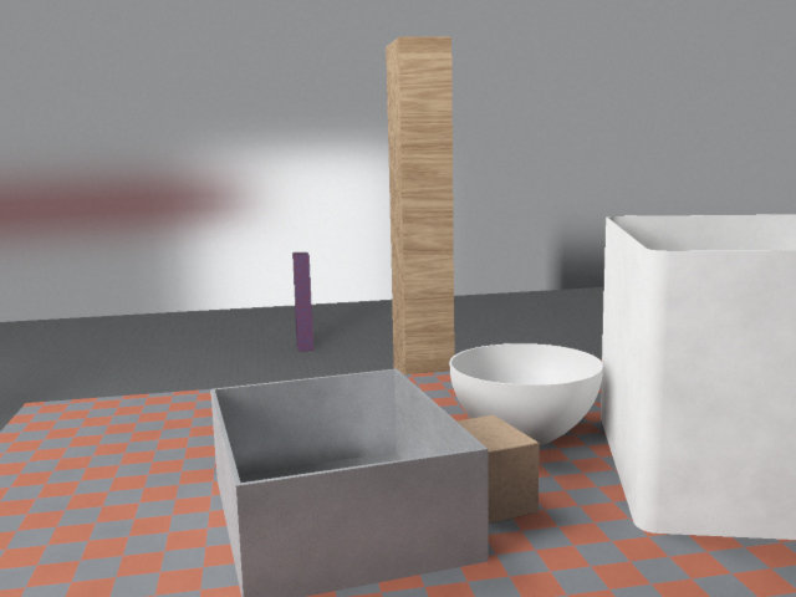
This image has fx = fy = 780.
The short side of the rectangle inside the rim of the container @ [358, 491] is 186 mm.
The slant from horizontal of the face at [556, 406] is 75 degrees.
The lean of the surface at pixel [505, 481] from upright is 0 degrees.
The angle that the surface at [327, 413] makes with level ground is 90 degrees.
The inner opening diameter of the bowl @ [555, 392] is 166 mm.
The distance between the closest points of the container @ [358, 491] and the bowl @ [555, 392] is 66 mm.
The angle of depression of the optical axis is 11 degrees.
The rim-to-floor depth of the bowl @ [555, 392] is 82 mm.
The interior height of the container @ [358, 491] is 92 mm.
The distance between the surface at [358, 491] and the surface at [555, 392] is 292 mm.
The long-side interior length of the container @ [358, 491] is 232 mm.
